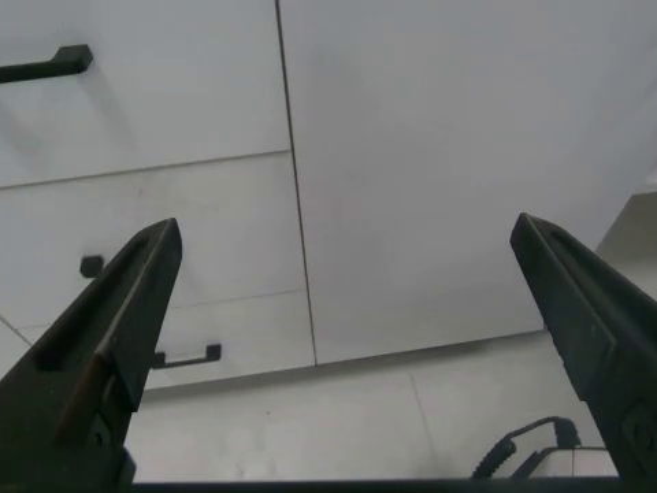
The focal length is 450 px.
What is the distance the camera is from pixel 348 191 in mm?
460

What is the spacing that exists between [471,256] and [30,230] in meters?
0.501

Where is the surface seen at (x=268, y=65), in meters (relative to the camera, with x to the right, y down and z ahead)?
(-0.046, -0.140, 0.346)

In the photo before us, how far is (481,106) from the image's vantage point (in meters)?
0.407

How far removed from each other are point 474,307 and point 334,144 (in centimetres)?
38.5

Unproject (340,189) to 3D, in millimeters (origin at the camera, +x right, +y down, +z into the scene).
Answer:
(12, -57, 456)

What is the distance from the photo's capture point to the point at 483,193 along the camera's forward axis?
19.42 inches

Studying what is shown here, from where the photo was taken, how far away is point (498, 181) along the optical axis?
0.484 m

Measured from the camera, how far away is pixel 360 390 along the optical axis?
0.816 metres

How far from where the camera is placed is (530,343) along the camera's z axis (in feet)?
2.873

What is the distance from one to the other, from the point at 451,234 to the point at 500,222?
0.059 m

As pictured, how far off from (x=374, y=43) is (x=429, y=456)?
0.660 metres

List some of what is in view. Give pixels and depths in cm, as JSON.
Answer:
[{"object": "white drawer fronts", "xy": [85, 165], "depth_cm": 38.8}]

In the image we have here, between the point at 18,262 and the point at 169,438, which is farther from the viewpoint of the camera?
the point at 169,438

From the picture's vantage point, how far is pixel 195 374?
2.313 feet

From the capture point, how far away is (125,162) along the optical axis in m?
0.392

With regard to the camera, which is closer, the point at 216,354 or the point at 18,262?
the point at 18,262
